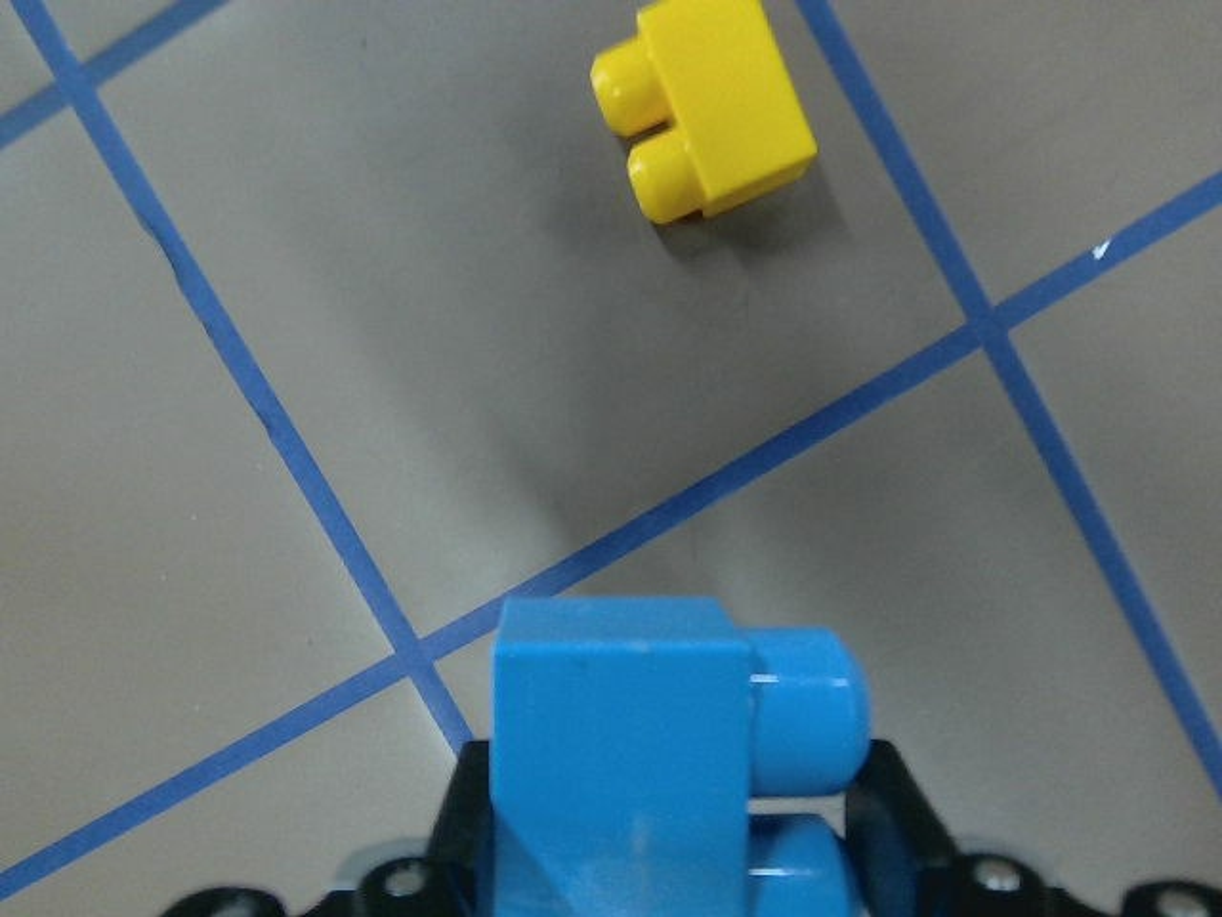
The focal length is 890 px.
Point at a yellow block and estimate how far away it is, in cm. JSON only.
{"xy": [701, 67], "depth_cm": 28.2}
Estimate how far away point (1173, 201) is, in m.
0.312
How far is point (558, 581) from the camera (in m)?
0.328
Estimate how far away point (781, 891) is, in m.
0.132
